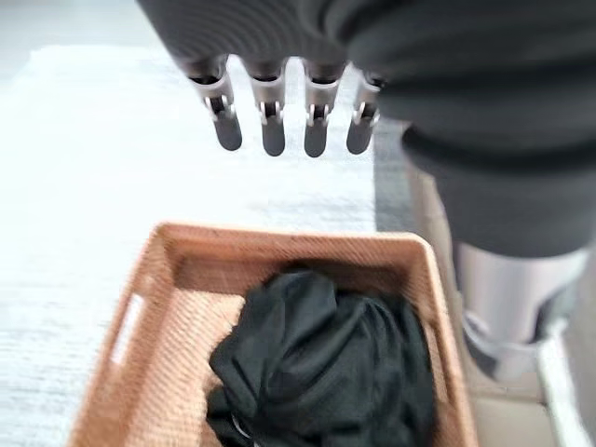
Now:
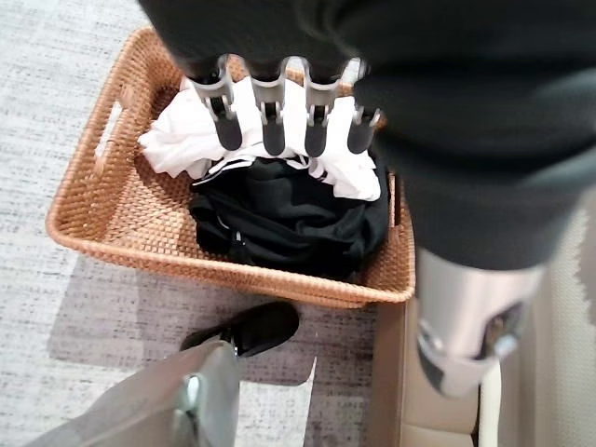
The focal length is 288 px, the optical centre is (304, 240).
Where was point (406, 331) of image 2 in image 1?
out of view
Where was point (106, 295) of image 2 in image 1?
out of view
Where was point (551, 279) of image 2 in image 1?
out of view
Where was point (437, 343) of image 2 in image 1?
on the gripper
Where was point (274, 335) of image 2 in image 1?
out of view
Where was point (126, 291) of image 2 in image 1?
out of view
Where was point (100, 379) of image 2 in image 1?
out of view
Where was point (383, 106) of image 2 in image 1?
on the gripper
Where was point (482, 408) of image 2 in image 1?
out of view
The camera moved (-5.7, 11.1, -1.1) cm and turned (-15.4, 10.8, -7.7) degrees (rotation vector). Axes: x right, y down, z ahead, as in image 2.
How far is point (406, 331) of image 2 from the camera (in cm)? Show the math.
Same point in image 1: out of view, so can't triangulate
Depth ≈ 38.3 cm
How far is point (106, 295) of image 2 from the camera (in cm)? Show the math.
Same point in image 1: out of view, so can't triangulate
Depth ≈ 53.0 cm
